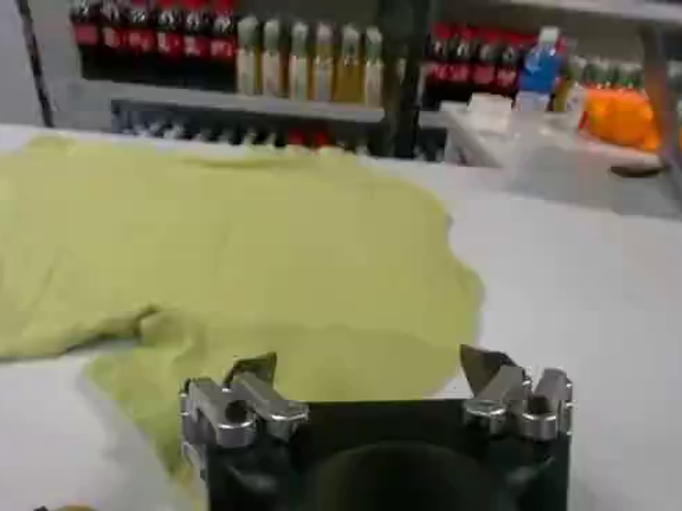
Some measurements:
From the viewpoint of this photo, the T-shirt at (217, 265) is 39 centimetres away.
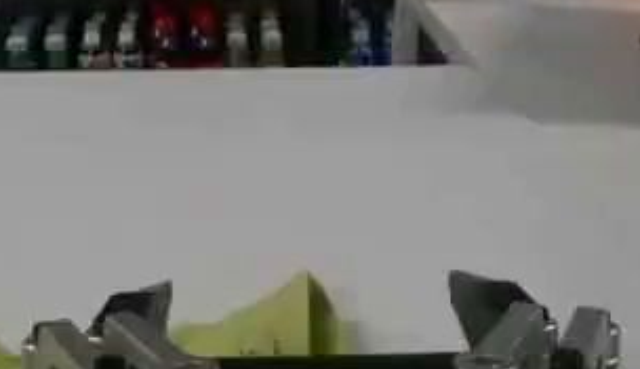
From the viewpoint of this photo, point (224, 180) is 49 centimetres away.
